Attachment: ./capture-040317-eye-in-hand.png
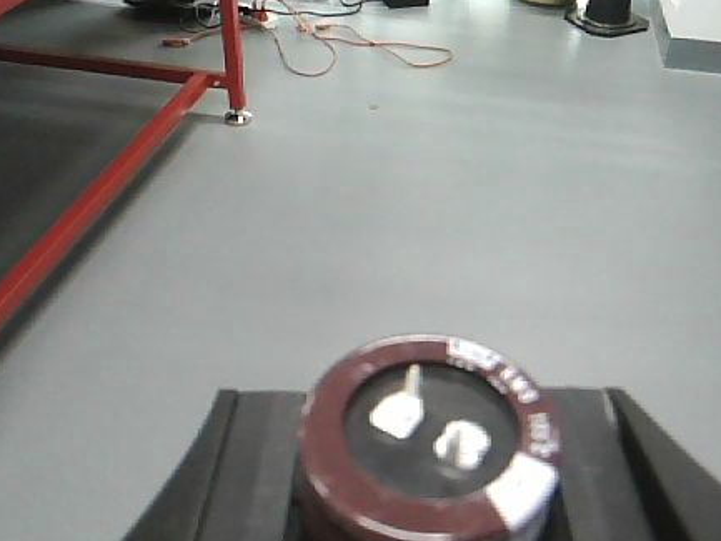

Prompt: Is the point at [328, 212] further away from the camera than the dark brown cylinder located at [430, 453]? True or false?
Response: true

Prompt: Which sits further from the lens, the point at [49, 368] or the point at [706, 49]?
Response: Comparing how far the point at [706, 49] and the point at [49, 368] are from the camera, the farther is the point at [706, 49].

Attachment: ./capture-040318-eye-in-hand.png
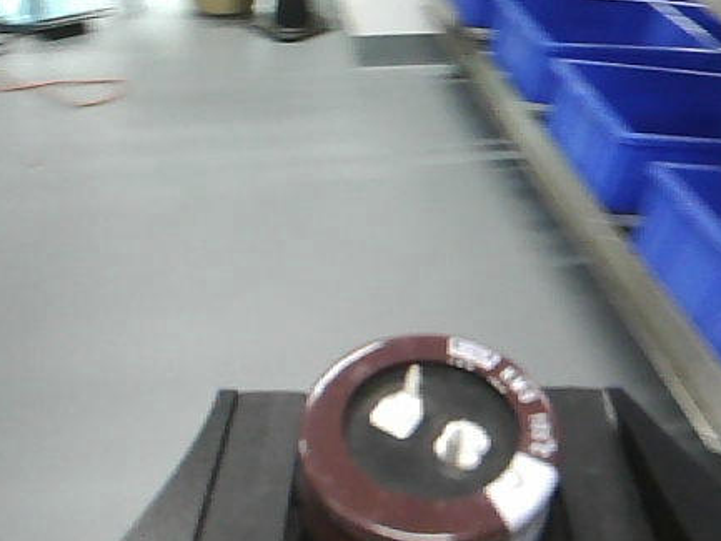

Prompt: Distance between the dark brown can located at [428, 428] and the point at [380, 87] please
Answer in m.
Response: The estimated distance from the point at [380, 87] to the dark brown can located at [428, 428] is 2.54 m.

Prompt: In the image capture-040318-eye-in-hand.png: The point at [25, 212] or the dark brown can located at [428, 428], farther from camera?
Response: Given the point at [25, 212] and the dark brown can located at [428, 428], the farther one from the lens is the point at [25, 212].

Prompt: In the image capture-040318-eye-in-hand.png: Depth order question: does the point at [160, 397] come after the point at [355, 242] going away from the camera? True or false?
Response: false

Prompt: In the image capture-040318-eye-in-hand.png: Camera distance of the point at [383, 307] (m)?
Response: The point at [383, 307] appears at a camera distance of 1.75 m.

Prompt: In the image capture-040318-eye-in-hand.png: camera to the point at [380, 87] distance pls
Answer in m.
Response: The point at [380, 87] sits 2.57 m from the camera.

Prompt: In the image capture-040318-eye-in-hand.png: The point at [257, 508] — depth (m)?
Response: Along the camera's viewing axis, the point at [257, 508] is 0.10 m out.

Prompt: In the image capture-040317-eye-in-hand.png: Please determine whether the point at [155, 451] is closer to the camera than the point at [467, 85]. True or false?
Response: true

